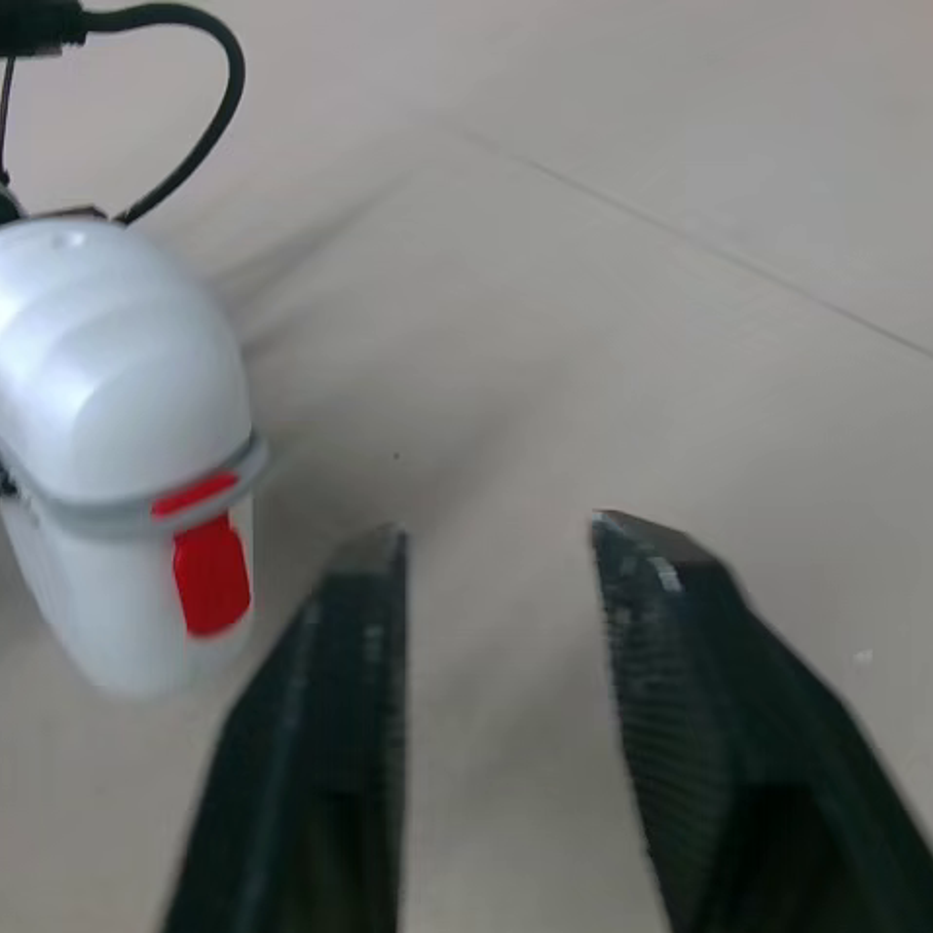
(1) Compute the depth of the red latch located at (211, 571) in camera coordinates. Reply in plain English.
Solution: Looking through the camera, the red latch located at (211, 571) is about 14.2 centimeters away.
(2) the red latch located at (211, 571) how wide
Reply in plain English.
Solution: Width-wise, the red latch located at (211, 571) comes in at 1.4 centimeters.
